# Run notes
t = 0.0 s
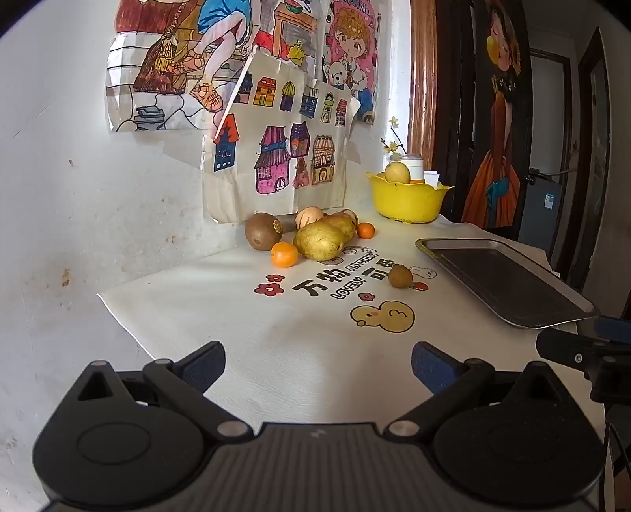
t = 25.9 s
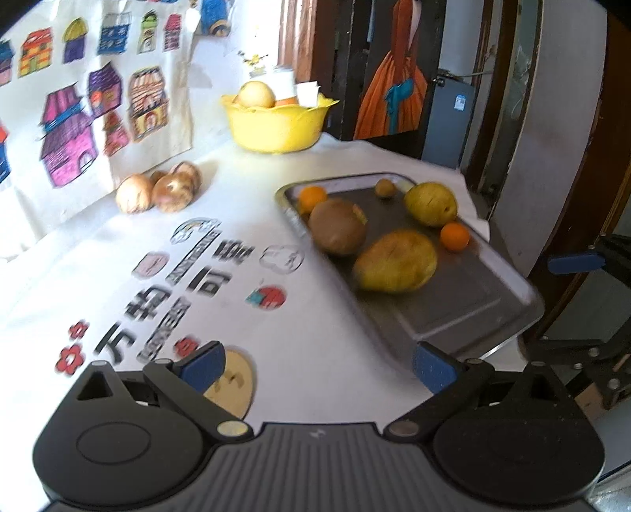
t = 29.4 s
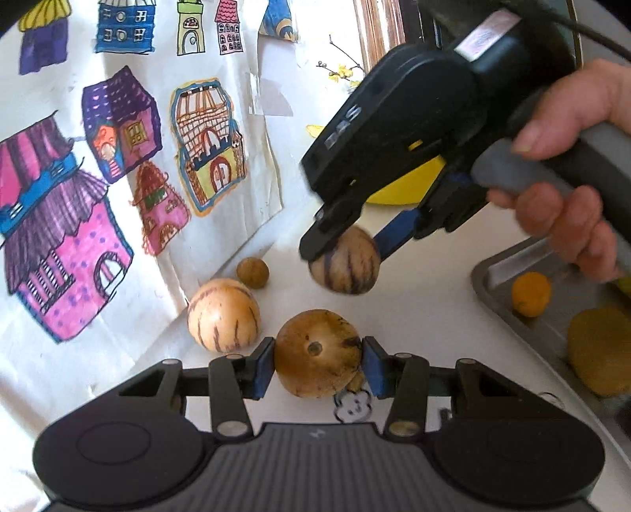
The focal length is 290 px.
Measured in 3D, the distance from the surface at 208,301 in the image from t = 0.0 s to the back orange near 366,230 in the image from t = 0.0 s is 13 inches.
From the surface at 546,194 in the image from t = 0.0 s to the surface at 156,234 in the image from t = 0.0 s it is 85 inches.
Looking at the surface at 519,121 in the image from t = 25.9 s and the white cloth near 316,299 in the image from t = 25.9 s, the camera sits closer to the white cloth near 316,299 in the image from t = 25.9 s.
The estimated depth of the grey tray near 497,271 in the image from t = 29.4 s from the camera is 9 inches.
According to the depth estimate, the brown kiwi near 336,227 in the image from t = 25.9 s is 10 inches from the camera.
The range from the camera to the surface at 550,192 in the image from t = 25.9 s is 36 inches.
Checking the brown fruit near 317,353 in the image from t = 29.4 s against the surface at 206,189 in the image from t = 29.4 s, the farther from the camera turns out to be the surface at 206,189 in the image from t = 29.4 s.
